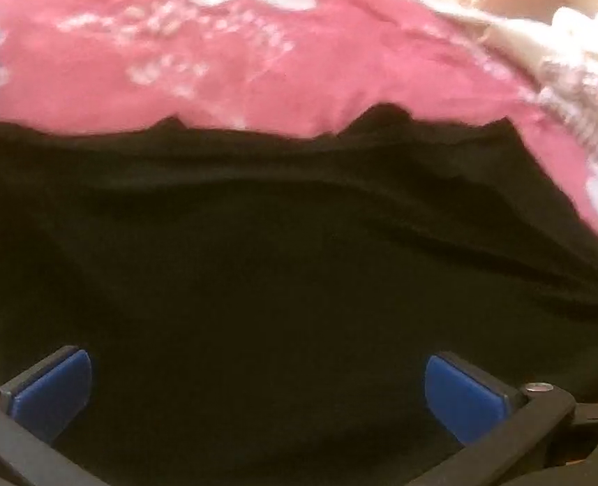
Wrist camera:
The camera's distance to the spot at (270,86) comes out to 0.389 m.
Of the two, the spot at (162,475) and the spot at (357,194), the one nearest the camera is the spot at (162,475).
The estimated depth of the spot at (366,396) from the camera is 0.237 m.
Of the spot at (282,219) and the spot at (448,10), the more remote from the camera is the spot at (448,10).
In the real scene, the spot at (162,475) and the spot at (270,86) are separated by 0.296 m, point to point.
